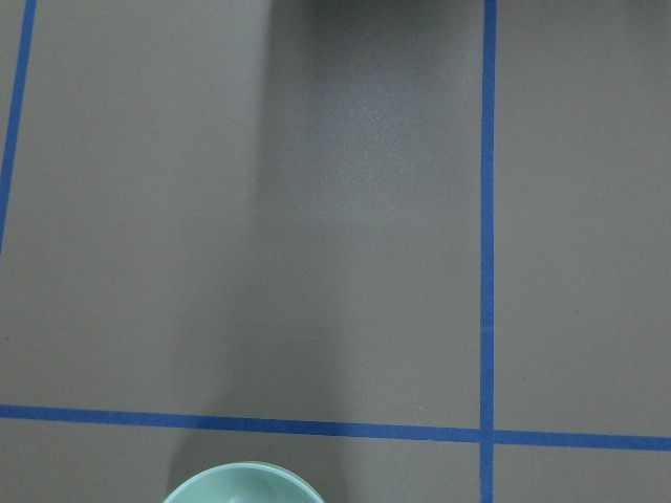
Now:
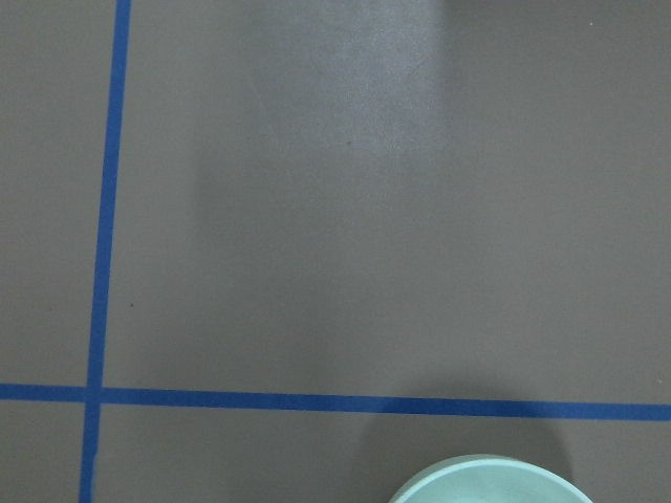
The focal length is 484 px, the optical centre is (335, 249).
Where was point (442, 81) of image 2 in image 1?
[256, 164]
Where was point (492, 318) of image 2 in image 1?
[286, 353]
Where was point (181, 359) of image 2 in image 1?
[43, 382]
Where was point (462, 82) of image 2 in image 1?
[272, 165]
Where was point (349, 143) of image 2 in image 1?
[182, 212]
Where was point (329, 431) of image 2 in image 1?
[154, 442]
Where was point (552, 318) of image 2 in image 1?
[334, 353]
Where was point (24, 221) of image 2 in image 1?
out of view
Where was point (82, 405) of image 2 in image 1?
out of view
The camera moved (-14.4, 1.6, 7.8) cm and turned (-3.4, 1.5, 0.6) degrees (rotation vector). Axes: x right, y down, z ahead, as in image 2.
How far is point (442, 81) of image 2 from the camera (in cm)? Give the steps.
In image 1: (256, 164)
Lens distortion: small
Corrected for the turn = (256, 164) rotated by (3.4, -1.5, -0.6) degrees = (241, 134)
Parallax in x = 241 − 442 = -201 px
Pixels from centre = 241 − 335 = -94 px
Depth = (focal length × move right − pixels from centre × move ahead) ÷ parallax = (484 × (-14.4) − (-94) × 7.8) ÷ (-201) = (-6969.6 − (-733.2)) ÷ (-201) = -6236.4 ÷ (-201) = 31.0 cm
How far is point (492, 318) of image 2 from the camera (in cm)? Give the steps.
In image 1: (286, 353)
Lens distortion: small
Corrected for the turn = (286, 353) rotated by (3.4, -1.5, -0.6) degrees = (275, 324)
Parallax in x = 275 − 492 = -217 px
Pixels from centre = 275 − 335 = -60 px
Depth = (focal length × move right − pixels from centre × move ahead) ÷ parallax = (484 × (-14.4) − (-60) × 7.8) ÷ (-217) = (-6969.6 − (-468)) ÷ (-217) = -6501.6 ÷ (-217) = 30.0 cm
